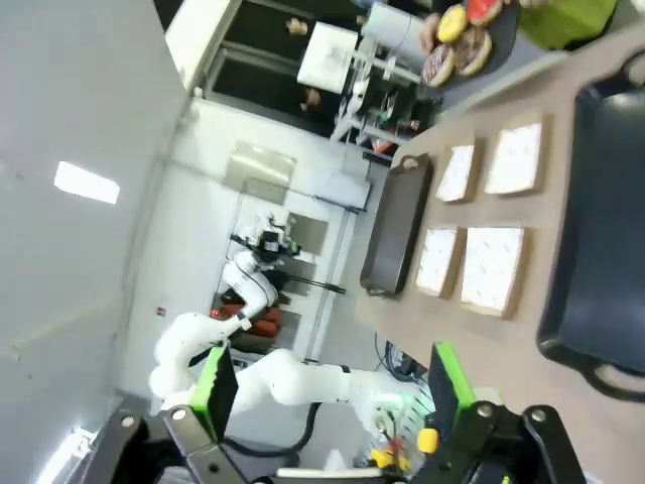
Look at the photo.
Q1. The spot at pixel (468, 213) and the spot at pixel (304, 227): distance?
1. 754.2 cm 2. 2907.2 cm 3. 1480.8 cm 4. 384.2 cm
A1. 4. 384.2 cm

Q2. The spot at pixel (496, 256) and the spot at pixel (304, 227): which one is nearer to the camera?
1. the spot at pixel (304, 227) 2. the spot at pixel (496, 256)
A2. 2. the spot at pixel (496, 256)

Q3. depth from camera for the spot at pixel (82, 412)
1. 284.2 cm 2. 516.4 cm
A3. 1. 284.2 cm

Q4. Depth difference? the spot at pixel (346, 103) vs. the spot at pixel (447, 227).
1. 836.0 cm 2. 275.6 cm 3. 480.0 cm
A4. 2. 275.6 cm

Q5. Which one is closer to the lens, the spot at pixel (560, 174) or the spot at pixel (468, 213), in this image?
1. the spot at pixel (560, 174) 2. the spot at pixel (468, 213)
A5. 1. the spot at pixel (560, 174)

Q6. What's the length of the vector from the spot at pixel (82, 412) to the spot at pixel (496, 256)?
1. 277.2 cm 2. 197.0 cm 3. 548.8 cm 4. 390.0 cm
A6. 4. 390.0 cm

